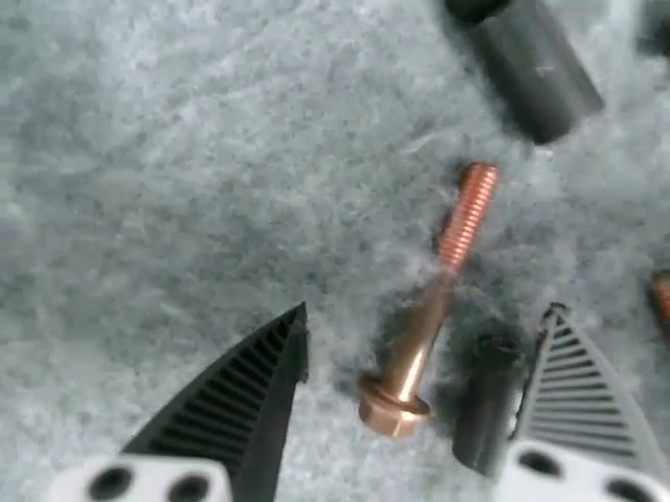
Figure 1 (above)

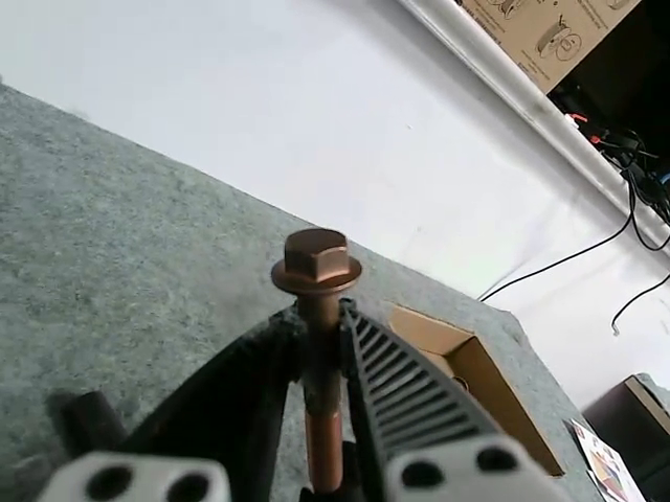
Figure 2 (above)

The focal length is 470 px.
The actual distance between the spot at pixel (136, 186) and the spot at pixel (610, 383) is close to 115.5 cm.
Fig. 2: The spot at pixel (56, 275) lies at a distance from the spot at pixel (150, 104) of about 22.2 cm.
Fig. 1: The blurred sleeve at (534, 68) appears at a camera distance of 10.9 cm.
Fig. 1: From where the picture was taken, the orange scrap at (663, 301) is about 12.4 cm away.
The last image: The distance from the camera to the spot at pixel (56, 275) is 24.9 cm.
